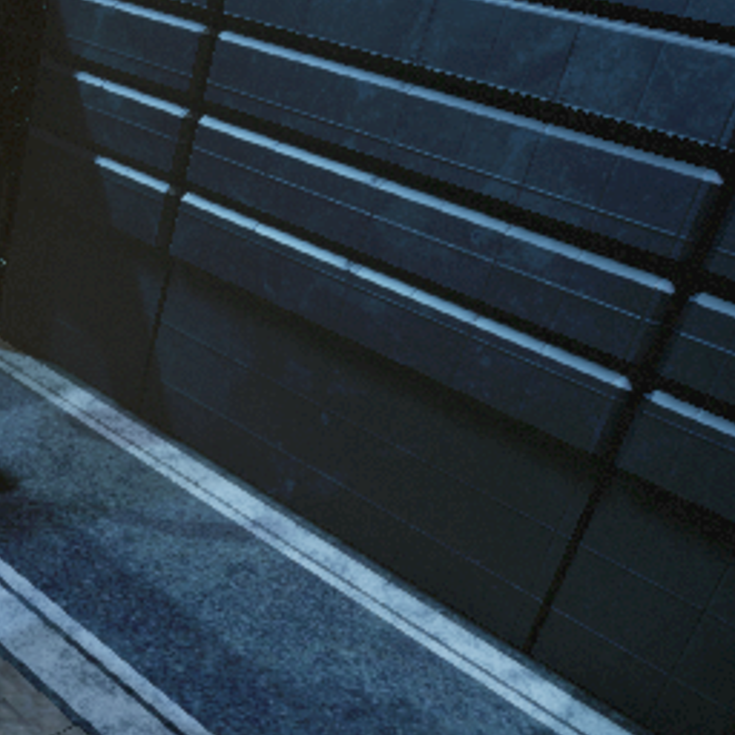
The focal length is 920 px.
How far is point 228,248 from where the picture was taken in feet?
35.8

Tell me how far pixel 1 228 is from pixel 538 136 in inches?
309

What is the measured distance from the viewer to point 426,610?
981cm

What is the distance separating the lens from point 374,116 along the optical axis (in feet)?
31.9

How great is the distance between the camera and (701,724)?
8.63m

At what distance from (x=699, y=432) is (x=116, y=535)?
5680 mm

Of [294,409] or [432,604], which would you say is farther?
[294,409]

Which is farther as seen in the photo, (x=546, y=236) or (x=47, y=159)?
(x=47, y=159)

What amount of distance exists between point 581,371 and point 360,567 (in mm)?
3355

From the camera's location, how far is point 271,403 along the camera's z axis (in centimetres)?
1103

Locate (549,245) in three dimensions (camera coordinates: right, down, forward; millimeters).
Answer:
(1646, -1092, 8889)

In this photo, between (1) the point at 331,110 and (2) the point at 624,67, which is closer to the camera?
(2) the point at 624,67

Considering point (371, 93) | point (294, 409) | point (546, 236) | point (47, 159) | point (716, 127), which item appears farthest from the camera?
point (47, 159)

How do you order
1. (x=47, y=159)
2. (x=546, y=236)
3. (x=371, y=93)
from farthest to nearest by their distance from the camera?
(x=47, y=159) > (x=371, y=93) > (x=546, y=236)

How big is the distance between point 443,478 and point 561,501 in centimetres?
129

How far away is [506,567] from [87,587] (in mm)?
4248

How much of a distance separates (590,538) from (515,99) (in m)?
4.23

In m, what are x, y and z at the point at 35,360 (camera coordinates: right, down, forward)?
(-4.90, -0.07, 13.10)

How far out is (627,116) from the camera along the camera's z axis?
332 inches

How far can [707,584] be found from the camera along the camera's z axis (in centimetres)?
852

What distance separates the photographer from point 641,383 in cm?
879

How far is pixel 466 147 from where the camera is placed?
9.23 m

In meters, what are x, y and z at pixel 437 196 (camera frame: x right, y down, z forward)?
(0.66, -1.70, 9.66)
